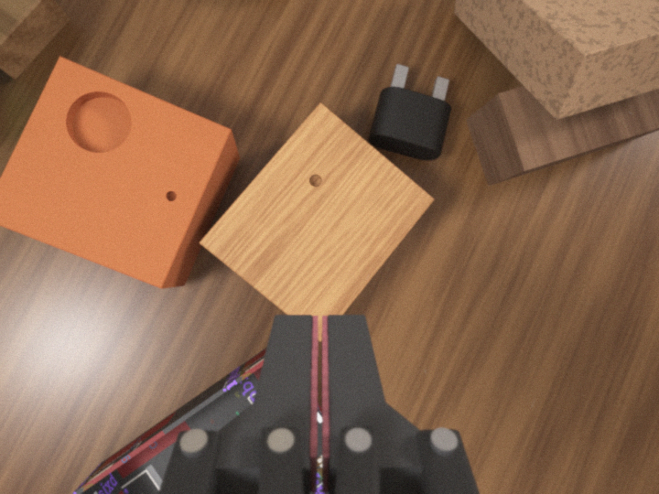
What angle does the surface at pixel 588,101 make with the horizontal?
58 deg.
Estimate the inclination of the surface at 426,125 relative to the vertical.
90 deg.
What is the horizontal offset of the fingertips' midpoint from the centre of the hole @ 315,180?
5.6 centimetres.
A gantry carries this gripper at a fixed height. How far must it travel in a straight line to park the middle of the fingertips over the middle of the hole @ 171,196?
7.0 centimetres.
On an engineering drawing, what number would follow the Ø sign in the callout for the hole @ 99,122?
2.5 centimetres.
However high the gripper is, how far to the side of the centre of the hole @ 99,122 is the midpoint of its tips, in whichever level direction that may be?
11.1 centimetres.
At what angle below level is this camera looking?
83 deg.
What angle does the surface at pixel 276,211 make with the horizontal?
0 deg.
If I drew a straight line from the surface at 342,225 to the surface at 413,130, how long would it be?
6.3 centimetres.
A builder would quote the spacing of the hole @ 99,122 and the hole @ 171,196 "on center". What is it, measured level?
4.1 centimetres.
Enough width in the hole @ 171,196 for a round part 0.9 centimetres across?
Nope.
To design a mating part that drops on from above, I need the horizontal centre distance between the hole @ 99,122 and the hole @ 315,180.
8.9 centimetres.
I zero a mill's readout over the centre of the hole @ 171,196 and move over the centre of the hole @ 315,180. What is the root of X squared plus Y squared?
5.9 centimetres.
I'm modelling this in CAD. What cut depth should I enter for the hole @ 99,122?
0.6 centimetres.
